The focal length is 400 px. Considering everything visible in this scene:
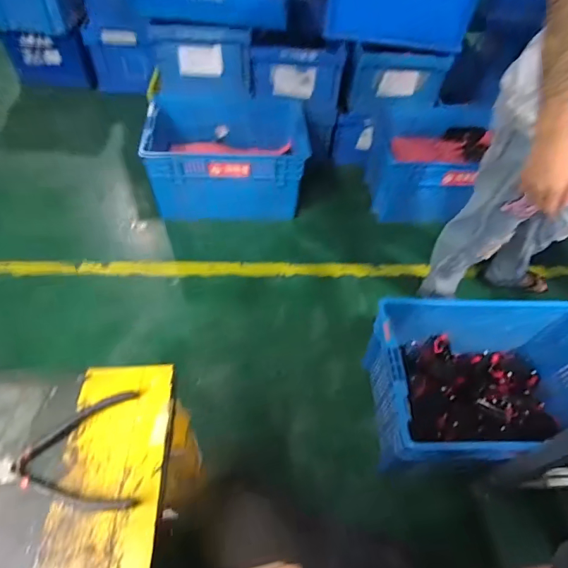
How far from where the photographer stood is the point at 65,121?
1.851 meters

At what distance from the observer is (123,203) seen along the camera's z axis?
5.734ft

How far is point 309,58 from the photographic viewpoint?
5.023 ft

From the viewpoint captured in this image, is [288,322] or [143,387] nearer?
[143,387]

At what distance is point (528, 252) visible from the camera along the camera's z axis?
1.194 meters

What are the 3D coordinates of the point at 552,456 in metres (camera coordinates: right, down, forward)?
(0.504, 0.324, 0.722)

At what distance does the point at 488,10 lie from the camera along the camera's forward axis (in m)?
1.933

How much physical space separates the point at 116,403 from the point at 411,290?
3.989 ft

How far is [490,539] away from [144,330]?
3.619 feet

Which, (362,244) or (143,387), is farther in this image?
(362,244)

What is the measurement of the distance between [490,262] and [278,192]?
0.813 m

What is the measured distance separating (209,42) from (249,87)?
0.655ft

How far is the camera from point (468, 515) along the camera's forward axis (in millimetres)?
971

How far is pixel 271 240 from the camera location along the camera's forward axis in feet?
5.106

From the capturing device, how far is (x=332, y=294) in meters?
1.379

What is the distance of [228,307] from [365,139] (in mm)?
971

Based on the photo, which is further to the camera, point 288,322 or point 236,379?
point 288,322

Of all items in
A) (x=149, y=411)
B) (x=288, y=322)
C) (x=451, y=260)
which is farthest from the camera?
(x=288, y=322)

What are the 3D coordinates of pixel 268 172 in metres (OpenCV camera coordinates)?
(-0.053, -0.389, 1.422)

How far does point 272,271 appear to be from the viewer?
150.6 centimetres

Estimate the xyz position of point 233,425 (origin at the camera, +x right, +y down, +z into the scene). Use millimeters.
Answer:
(-137, 390, 1096)

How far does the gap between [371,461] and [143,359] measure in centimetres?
71.1

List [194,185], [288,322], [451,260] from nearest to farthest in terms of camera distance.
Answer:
1. [451,260]
2. [288,322]
3. [194,185]
